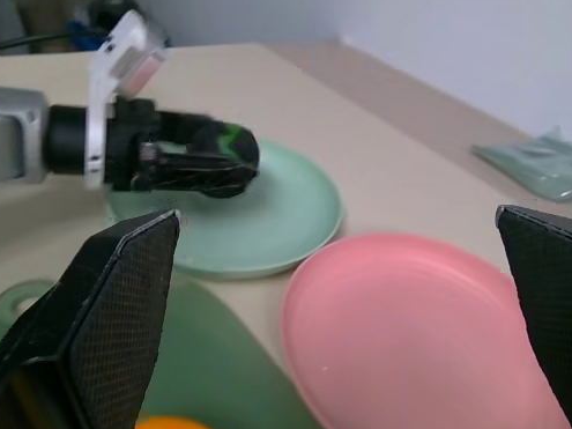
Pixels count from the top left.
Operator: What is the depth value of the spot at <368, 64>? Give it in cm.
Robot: 79.8 centimetres
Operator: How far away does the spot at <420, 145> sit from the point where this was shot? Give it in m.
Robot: 0.559 metres
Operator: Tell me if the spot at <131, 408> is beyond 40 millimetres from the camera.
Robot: yes
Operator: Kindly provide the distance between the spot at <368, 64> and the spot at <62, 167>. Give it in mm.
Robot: 623 millimetres
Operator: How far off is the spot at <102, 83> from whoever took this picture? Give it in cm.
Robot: 32.0 centimetres
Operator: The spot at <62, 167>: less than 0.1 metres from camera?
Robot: no
